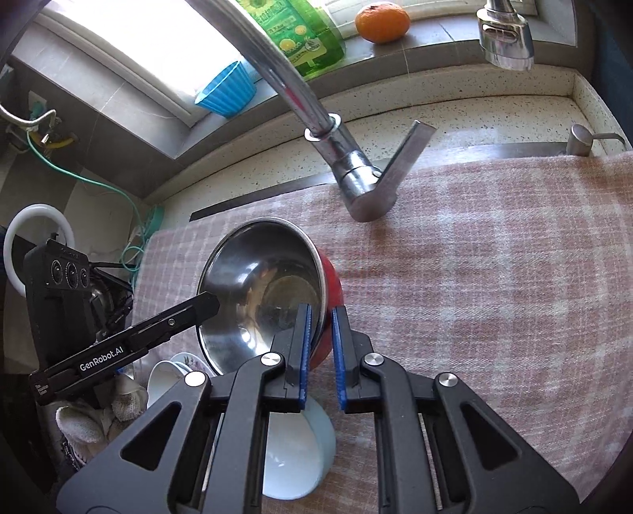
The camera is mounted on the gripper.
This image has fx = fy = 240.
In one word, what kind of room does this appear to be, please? Kitchen
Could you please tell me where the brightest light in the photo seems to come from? The window at the top
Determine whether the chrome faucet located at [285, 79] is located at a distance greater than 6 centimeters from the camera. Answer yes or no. yes
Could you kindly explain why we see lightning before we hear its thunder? Light travels much faster than sound, so the flash reaches us first.
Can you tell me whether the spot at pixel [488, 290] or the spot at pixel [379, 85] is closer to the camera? the spot at pixel [488, 290]
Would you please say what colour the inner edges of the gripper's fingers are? Blue
